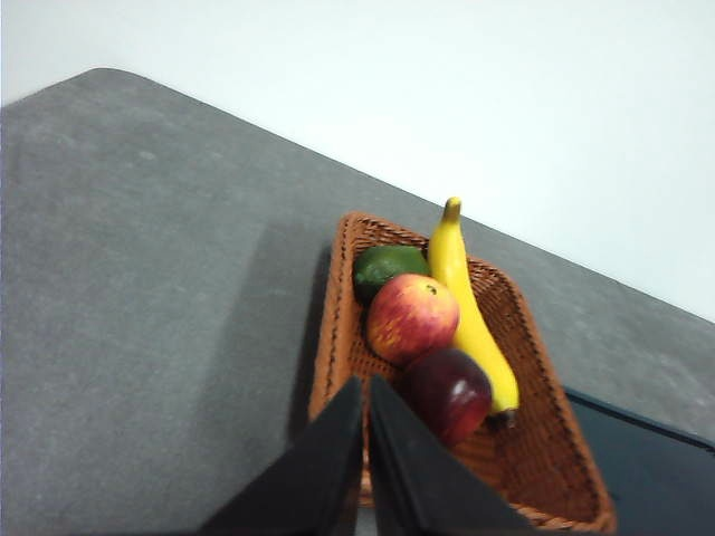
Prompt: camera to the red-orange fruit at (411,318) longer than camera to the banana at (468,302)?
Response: No

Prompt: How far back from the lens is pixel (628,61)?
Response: 674 mm

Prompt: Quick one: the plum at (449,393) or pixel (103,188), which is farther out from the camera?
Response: Pixel (103,188)

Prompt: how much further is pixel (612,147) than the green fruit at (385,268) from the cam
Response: 307 mm

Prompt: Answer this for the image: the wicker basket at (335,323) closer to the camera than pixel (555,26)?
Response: Yes

